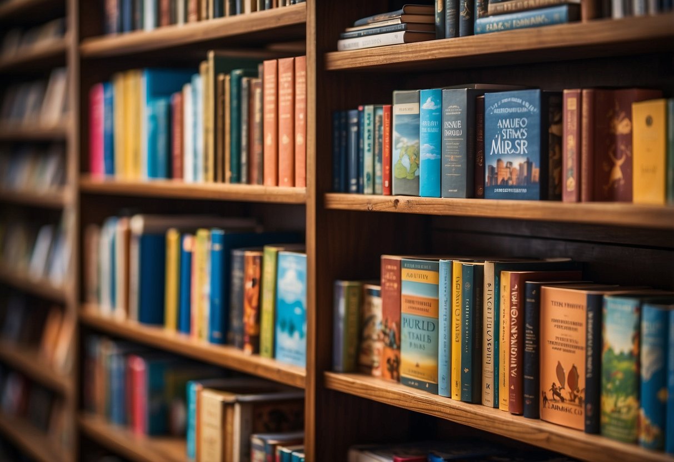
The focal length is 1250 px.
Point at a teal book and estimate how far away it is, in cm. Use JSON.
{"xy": [472, 332], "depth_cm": 200.0}
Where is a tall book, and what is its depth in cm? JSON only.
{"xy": [405, 142], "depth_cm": 210.6}
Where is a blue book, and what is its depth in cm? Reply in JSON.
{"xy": [444, 329], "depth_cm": 204.2}
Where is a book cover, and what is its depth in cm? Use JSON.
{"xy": [419, 324], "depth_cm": 209.5}
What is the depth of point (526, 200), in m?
1.906
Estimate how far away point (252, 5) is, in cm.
241.8
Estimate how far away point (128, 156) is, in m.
2.923
